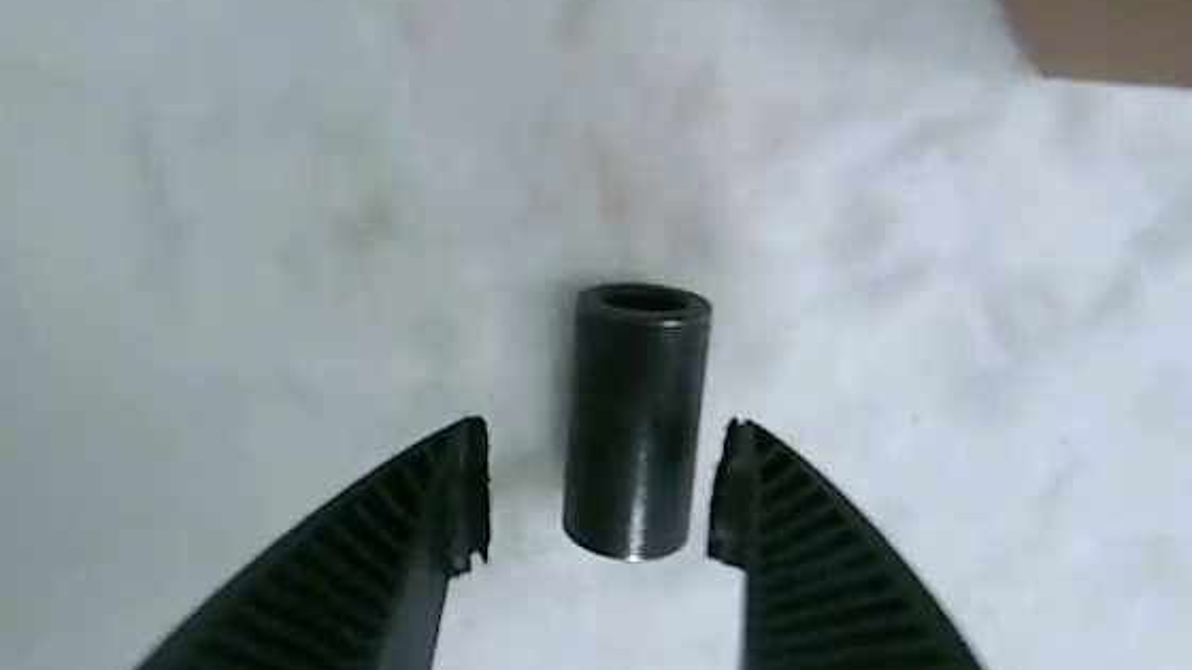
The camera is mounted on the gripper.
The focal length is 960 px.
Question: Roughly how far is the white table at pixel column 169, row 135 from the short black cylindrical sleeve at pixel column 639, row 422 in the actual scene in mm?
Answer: approx. 72 mm

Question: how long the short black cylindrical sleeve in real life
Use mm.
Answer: approx. 36 mm

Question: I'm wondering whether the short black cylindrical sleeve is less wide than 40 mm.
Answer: yes

